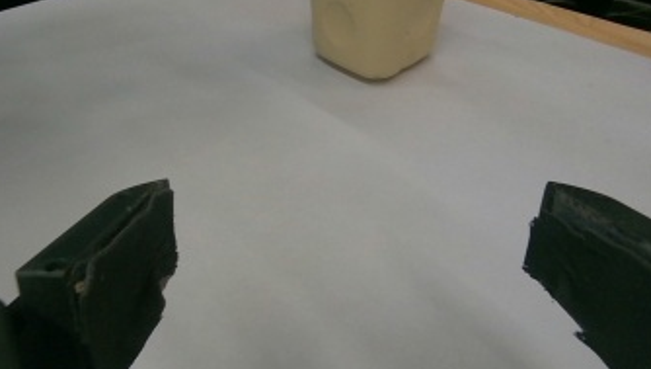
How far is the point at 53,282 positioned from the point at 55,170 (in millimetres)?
247

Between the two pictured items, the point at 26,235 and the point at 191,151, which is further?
the point at 191,151

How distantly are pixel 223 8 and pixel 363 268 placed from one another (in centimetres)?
33.5

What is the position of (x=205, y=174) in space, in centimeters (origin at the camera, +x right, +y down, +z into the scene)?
(-7.4, -0.6, 26.0)

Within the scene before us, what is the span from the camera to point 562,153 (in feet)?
0.891

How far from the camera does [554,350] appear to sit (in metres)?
0.184

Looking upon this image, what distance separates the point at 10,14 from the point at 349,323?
1.570 feet

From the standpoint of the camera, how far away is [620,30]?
0.421 metres

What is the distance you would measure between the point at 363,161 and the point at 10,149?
0.783 feet

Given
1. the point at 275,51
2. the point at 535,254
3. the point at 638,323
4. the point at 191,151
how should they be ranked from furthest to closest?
the point at 275,51
the point at 191,151
the point at 535,254
the point at 638,323

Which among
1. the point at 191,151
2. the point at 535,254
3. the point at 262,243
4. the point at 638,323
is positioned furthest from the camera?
the point at 191,151

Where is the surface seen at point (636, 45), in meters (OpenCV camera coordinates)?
(0.288, -0.129, 0.400)

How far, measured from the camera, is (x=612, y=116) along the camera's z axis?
0.298m

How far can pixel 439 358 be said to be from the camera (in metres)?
0.182

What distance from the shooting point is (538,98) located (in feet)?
1.029

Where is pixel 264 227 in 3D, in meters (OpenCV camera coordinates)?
(-0.034, 0.023, 0.231)

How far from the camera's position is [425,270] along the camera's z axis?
0.695ft

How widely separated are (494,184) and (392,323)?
0.111 m

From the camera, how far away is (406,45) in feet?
1.035

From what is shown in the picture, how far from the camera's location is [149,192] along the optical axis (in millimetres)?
82

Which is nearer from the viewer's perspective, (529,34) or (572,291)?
(572,291)

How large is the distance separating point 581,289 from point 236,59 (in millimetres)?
328
